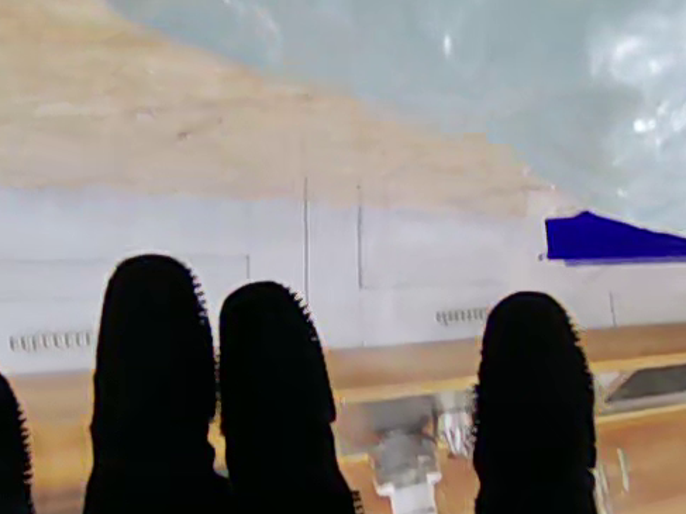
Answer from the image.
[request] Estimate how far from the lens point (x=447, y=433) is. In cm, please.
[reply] Approximately 66.7 centimetres
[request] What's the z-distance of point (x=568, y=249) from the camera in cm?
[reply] Approximately 52.4 centimetres
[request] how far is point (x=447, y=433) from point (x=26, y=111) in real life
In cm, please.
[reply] Approximately 48.2 centimetres
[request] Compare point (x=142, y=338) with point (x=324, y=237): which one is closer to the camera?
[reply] Point (x=142, y=338)
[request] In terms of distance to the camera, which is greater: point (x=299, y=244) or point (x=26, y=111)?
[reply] Point (x=299, y=244)
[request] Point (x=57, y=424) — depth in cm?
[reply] Approximately 51.0 centimetres
